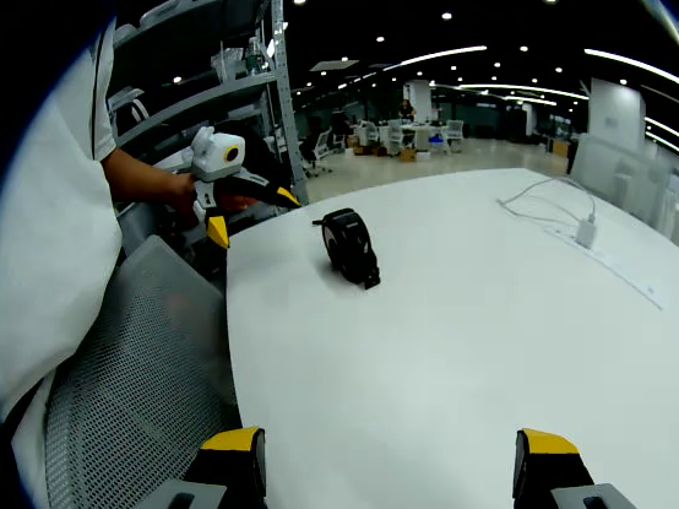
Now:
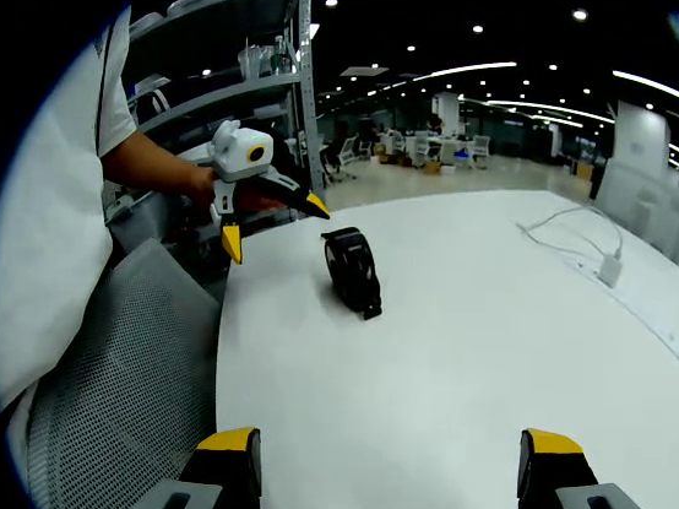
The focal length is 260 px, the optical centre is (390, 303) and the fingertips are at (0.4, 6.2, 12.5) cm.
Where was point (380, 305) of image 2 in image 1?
[378, 275]
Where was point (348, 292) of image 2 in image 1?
[347, 267]
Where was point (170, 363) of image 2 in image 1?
[185, 351]
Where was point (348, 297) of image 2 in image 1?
[348, 271]
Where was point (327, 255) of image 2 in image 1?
[325, 235]
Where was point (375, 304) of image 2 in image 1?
[374, 275]
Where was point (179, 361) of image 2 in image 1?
[192, 349]
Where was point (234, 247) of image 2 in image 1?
[223, 236]
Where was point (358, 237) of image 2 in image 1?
[354, 215]
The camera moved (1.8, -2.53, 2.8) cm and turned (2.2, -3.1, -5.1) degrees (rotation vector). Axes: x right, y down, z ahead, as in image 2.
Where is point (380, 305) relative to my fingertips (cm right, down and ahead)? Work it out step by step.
In image 1: (378, 275)
Lens distortion: small
Without the rotation = (378, 275) rotated by (-2.2, 3.1, 5.1) degrees = (394, 285)
Shift in y = 285 - 305 = -20 px
Pixels from centre = 285 - 303 = -18 px
Depth = (focal length * move down - pixels from centre * move ahead) / shift = (260 * (-2.53) - (-18) * 2.8) / (-20) = (-657.8 - (-50.4)) / (-20) = -607.4 / (-20) = 30.4 cm
Right of the camera = (x - centre x) * depth / focal length = (380 - 390) * 30.4 / 260 = -1.2 cm
Down from the camera = (y - centre y) * depth / focal length = (305 - 303) * 30.4 / 260 = 0.2 cm
From the fingertips = (right, down, depth) - fingertips = (-1.2, 0.2, 30.4) - (0.4, 6.2, 12.5) = (-1.6, -6.0, 17.9) cm
Between the fingers? no
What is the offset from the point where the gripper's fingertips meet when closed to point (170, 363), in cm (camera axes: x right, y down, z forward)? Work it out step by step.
In image 1: (185, 351)
Lens distortion: too large to triangulate
Depth: about 20.8 cm
Right of the camera: about -24.6 cm
Down from the camera: about 6.7 cm
From the fingertips = (right, down, depth) - fingertips = (-24.6, 6.7, 20.8) - (0.4, 6.2, 12.5) = (-25.0, 0.5, 8.3) cm
Between the fingers? no
